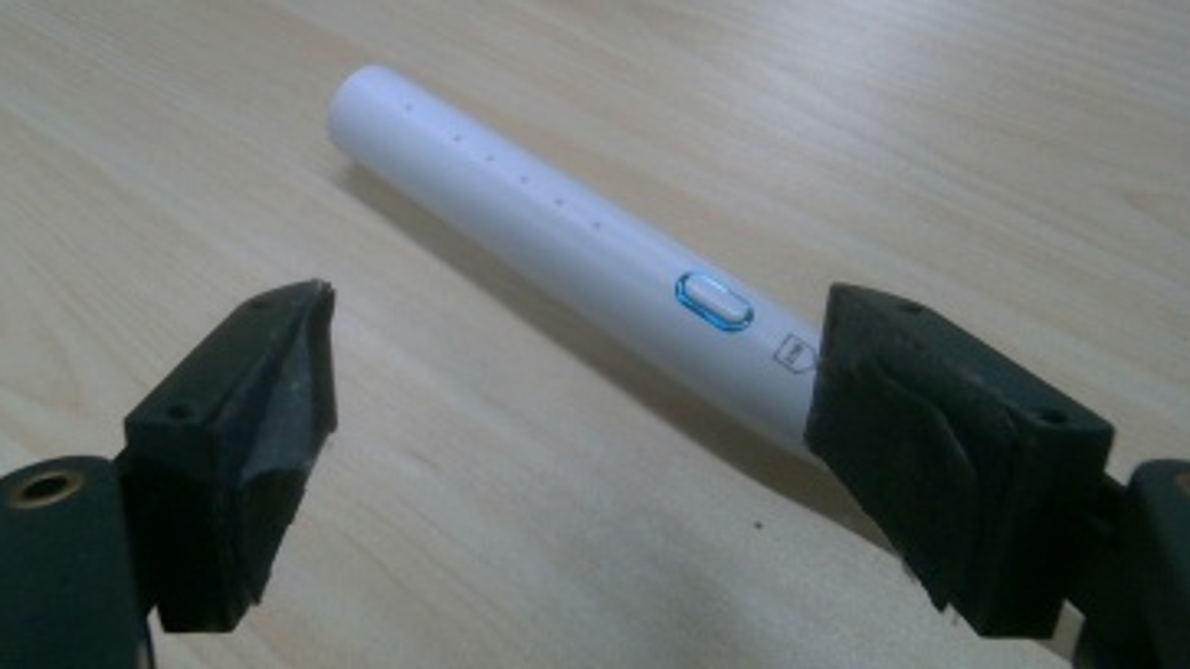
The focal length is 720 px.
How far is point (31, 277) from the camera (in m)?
0.180
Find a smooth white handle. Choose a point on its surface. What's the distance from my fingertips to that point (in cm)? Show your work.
Where the fingertips would meet: pixel (563, 316), depth ≈ 11.2 cm
Smooth white handle: pixel (663, 300), depth ≈ 14.2 cm
Forward = object depth - fingertip depth = 14.2 - 11.2 = 3.0 cm
Right of the fingertips ≈ 2.2 cm
Down from the fingertips ≈ -0.2 cm
Distance = √(forward² + right² + down²) = √(3.0² + 2.2² + (-0.2)²) = 3.7 cm
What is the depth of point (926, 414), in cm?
7.5
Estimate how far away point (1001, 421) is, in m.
0.066
